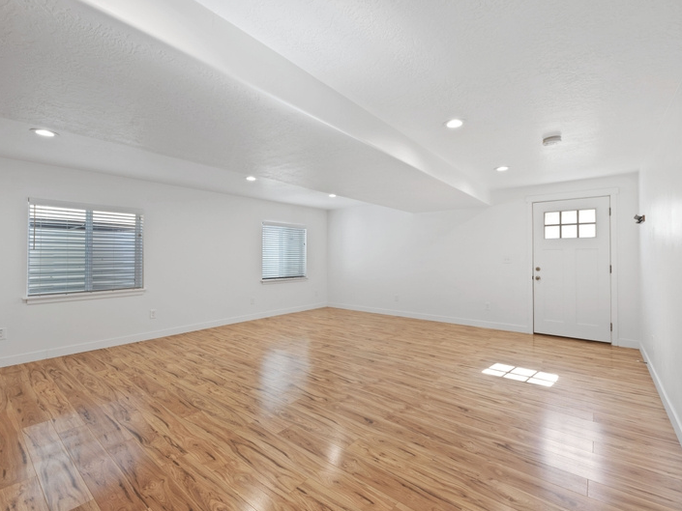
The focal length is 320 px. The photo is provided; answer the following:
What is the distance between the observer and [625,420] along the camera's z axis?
2375 mm

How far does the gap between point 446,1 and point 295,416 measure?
8.89ft

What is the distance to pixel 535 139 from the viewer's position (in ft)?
9.81

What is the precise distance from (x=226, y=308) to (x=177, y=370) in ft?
7.88

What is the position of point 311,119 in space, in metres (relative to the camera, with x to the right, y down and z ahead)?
(-0.18, -0.86, 2.03)

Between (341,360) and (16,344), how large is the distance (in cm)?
381

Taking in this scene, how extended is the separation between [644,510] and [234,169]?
3752 millimetres

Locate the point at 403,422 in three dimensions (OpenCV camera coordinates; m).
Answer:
(0.47, 1.25, 2.39)

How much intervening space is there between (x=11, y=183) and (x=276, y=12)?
4.24 meters

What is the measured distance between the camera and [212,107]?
1921mm

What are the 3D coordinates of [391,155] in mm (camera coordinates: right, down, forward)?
(425, -846, 2696)

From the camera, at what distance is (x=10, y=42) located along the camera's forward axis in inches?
52.0

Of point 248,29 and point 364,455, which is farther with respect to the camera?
point 364,455

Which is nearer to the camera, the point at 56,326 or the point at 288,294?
the point at 56,326

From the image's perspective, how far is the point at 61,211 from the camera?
13.6 ft

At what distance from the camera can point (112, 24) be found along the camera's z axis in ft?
4.04

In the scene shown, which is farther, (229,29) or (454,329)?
(454,329)

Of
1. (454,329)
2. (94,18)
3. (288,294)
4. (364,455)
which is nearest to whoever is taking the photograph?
(94,18)

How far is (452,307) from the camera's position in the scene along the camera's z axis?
19.4 feet

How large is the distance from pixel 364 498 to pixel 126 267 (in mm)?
4607

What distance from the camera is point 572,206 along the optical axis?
4.76 m

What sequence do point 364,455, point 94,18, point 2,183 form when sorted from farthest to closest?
point 2,183, point 364,455, point 94,18

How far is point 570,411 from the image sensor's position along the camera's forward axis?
99.7 inches
